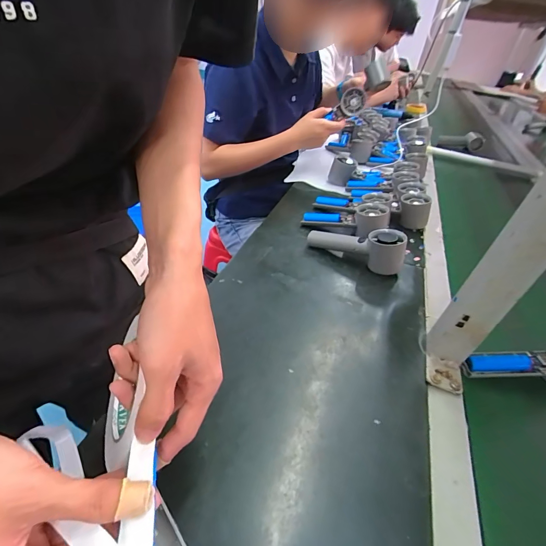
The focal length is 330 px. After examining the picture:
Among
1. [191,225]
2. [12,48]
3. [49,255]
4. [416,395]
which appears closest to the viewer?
[12,48]

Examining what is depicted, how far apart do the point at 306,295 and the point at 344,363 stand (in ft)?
0.436

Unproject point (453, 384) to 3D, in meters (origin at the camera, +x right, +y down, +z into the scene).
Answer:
(0.199, 0.123, 0.369)

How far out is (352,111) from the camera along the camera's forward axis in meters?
0.773

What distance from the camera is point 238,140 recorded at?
80.5 cm

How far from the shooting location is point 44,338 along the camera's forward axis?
29.6 cm

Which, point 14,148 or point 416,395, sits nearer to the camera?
point 14,148

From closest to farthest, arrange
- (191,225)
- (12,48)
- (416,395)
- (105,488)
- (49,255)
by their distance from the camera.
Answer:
(12,48) → (105,488) → (191,225) → (49,255) → (416,395)

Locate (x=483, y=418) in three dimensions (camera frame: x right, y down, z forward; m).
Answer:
(0.275, 0.189, 0.437)

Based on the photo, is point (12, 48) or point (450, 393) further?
point (450, 393)

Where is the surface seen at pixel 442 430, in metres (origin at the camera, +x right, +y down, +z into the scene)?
(0.168, 0.157, 0.333)

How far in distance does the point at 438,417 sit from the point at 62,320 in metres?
0.380

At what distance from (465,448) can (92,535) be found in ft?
1.023

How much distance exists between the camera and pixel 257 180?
105.5 cm

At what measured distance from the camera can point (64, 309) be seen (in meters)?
0.305

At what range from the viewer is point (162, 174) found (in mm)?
269

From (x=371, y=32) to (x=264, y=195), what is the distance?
901 mm

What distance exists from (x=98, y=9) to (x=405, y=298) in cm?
47.9

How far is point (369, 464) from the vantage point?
1.031 ft

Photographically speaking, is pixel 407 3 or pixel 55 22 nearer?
pixel 55 22

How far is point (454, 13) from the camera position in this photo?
1.586m

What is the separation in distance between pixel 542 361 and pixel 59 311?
1.714 ft

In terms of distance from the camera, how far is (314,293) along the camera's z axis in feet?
1.663
